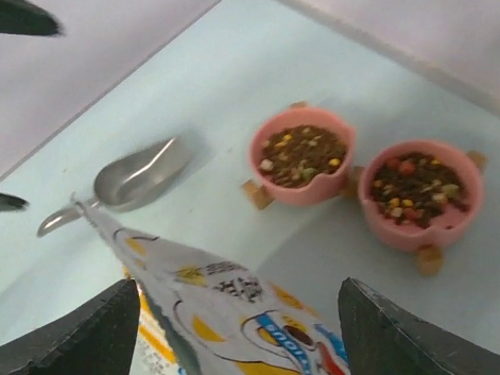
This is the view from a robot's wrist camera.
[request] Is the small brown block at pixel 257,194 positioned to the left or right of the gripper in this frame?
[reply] Right, as far as I can tell.
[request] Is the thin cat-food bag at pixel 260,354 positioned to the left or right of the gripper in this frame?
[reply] Right, as far as I can tell.
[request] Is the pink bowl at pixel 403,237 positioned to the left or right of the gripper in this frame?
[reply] Right, as far as I can tell.
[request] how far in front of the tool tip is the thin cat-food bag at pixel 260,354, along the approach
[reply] It's 1.2 inches.
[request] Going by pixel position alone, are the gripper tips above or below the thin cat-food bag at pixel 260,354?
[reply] In the photo, the gripper tips are above the thin cat-food bag at pixel 260,354.
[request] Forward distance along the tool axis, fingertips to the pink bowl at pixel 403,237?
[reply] That'd be 8.7 inches.
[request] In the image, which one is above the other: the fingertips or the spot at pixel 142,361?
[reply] In the image, the fingertips are above the spot at pixel 142,361.
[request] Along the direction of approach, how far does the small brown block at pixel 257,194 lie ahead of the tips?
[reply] Roughly 12.5 inches.
